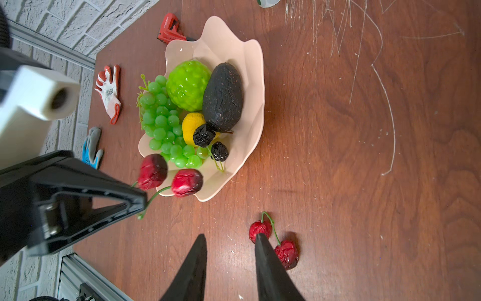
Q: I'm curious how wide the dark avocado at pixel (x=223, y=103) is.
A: 56 millimeters
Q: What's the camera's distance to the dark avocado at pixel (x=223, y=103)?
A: 226 millimeters
